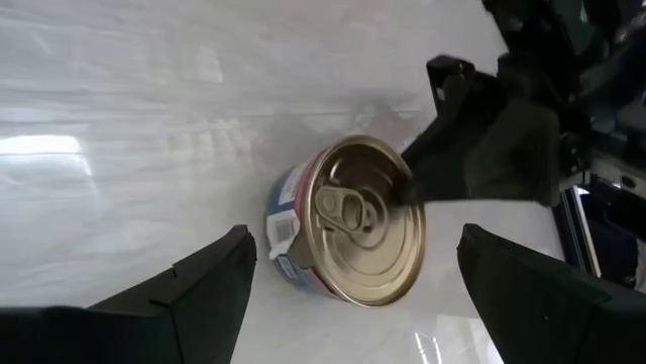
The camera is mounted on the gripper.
Robot self-check: advance 0.1 m in gripper direction; still short of the can?
(1) Yes (2) No
(2) No
